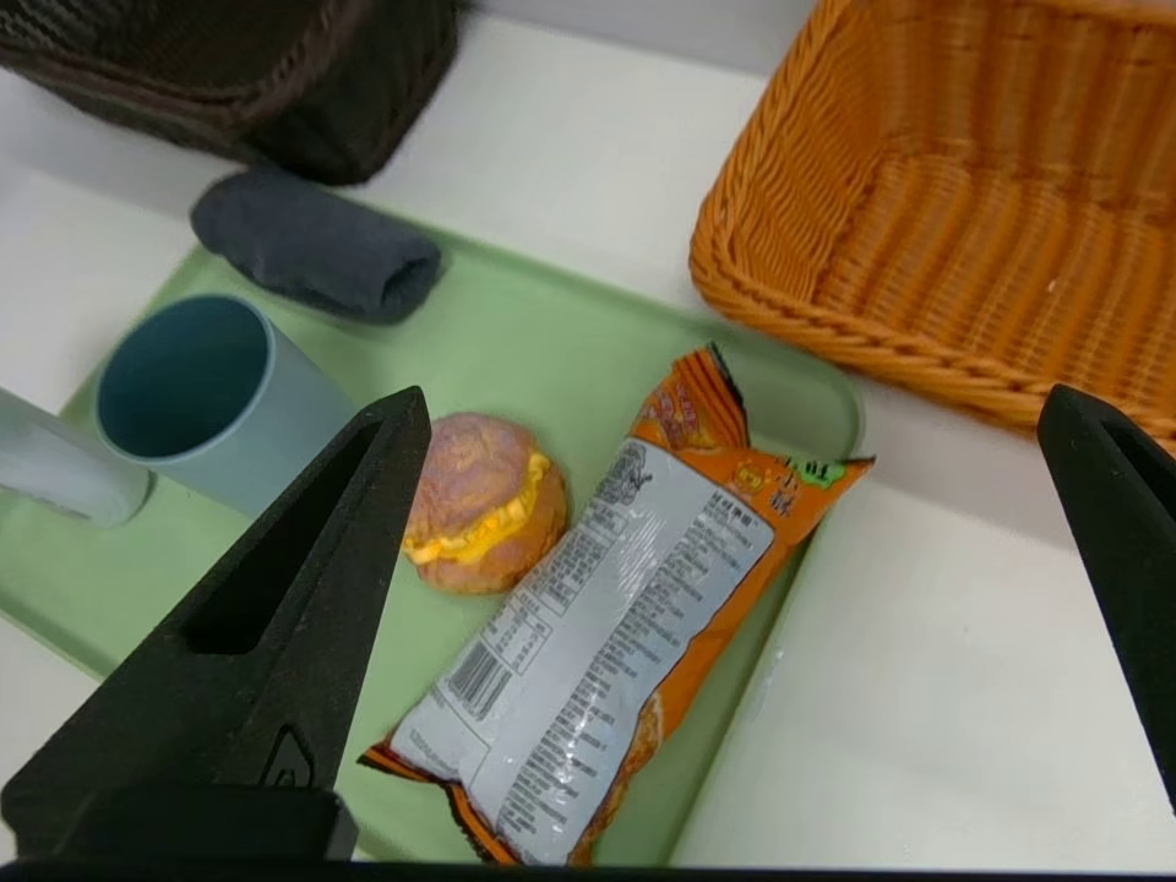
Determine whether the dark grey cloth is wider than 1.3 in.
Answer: Yes.
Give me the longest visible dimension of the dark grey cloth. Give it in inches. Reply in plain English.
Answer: 5.1 in or so.
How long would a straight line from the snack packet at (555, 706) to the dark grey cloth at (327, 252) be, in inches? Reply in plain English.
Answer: 9.7 in
